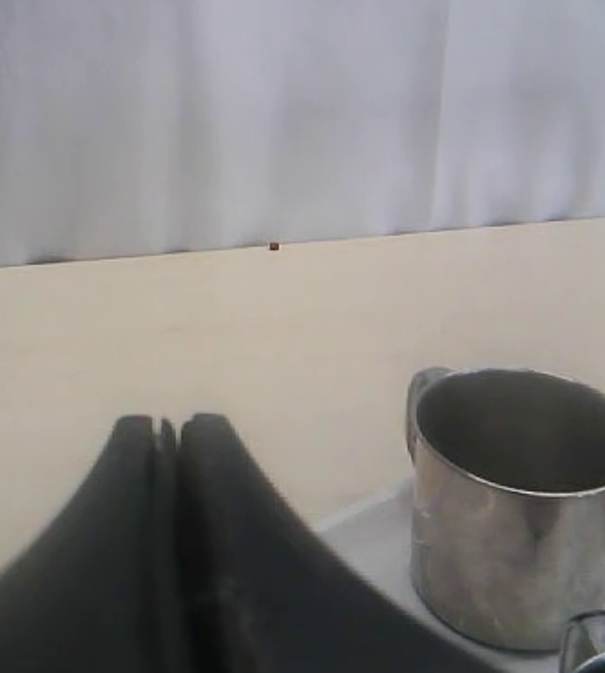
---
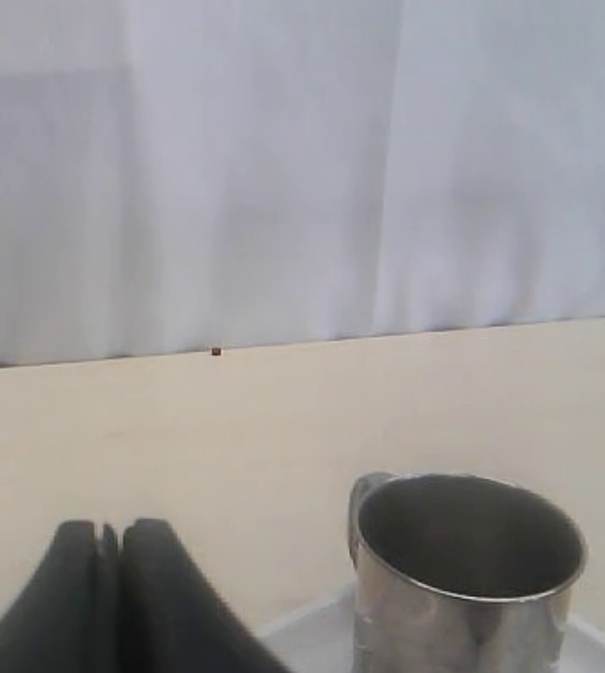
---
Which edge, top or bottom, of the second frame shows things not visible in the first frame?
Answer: top
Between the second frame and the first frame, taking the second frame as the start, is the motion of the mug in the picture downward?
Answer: no
